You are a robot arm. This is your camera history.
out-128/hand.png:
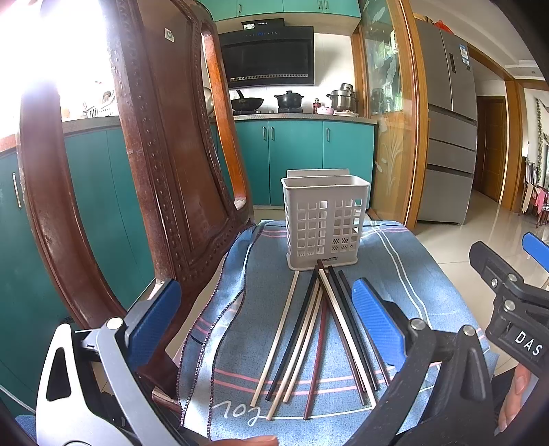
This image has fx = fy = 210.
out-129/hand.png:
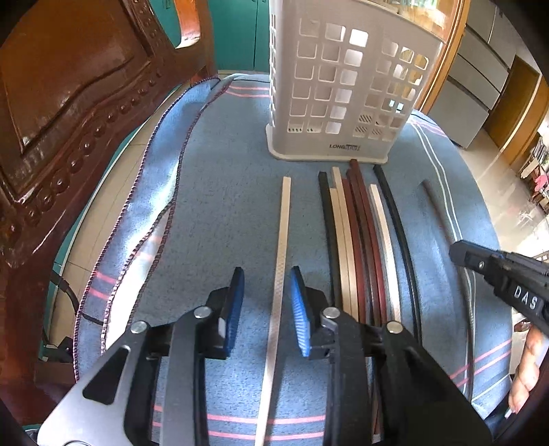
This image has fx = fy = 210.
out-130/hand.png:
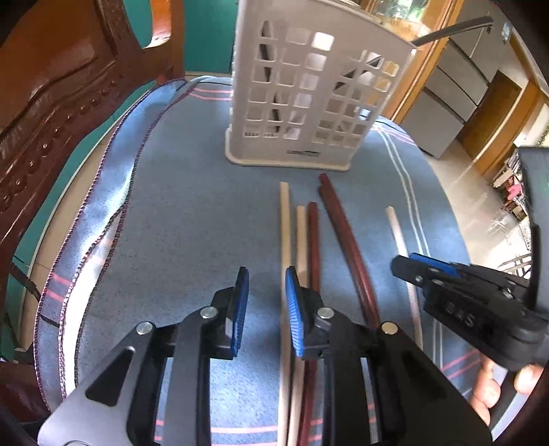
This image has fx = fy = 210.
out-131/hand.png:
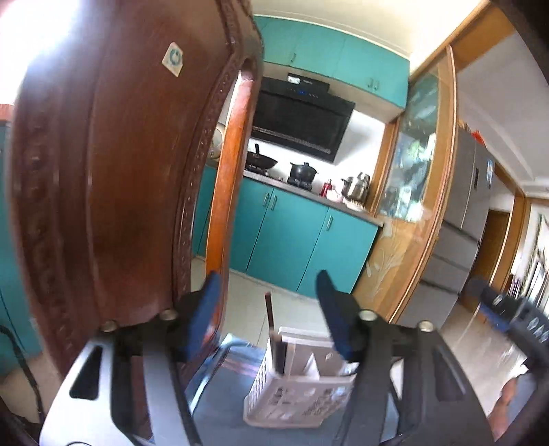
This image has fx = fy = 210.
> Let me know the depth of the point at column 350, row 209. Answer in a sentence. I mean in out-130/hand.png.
The distance between the lens and the point at column 350, row 209 is 18.6 cm.
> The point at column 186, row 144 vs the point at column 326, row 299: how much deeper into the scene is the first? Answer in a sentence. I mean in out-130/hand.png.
From the viewpoint, the point at column 186, row 144 is farther than the point at column 326, row 299 by approximately 4.5 cm.
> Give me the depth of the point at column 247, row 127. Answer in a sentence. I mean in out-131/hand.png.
The scene depth at the point at column 247, row 127 is 27.5 cm.
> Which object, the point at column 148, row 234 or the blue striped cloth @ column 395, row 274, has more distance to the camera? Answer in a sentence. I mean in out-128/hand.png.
Ranking the point at column 148, row 234 and the blue striped cloth @ column 395, row 274 by depth, the farther comes out as the blue striped cloth @ column 395, row 274.
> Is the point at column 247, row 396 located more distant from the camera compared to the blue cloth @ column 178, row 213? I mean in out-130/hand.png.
no
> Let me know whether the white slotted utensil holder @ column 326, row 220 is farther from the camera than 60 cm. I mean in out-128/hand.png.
no
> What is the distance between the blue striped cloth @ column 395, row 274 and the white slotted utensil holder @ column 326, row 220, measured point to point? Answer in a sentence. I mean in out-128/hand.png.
The real-world distance between the blue striped cloth @ column 395, row 274 and the white slotted utensil holder @ column 326, row 220 is approximately 17.0 cm.
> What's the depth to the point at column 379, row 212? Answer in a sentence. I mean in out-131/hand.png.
By my estimate, the point at column 379, row 212 is 159.5 cm from the camera.
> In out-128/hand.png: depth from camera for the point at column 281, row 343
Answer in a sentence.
The camera sees the point at column 281, row 343 at a depth of 23.2 cm.
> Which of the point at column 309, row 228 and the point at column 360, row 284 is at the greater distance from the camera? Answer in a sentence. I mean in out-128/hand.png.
Of the point at column 309, row 228 and the point at column 360, row 284, the more remote from the camera is the point at column 309, row 228.
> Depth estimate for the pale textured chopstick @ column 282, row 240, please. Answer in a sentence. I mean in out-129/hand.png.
The camera sees the pale textured chopstick @ column 282, row 240 at a depth of 14.6 cm.
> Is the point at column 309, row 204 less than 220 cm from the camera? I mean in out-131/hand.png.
yes
